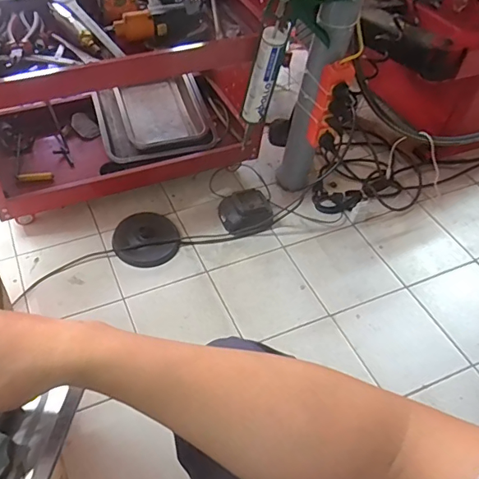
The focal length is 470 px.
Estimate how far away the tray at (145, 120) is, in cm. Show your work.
Opposite edges: (99, 132), (206, 107)
Actual size ≈ 29.3 cm
Size in the image = √((206 - 99)² + (132 - 107)²) = 110 px
Distance from the camera = focal length × actual size / size in the image = 470 × 29.3 / 110 = 125.2 cm
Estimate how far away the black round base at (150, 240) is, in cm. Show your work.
Opposite edges: (111, 240), (181, 240)
Actual size ≈ 16.7 cm
Size in the image = 181 - 111 = 70 px
Distance from the camera = focal length × actual size / size in the image = 470 × 16.7 / 70 = 112.1 cm
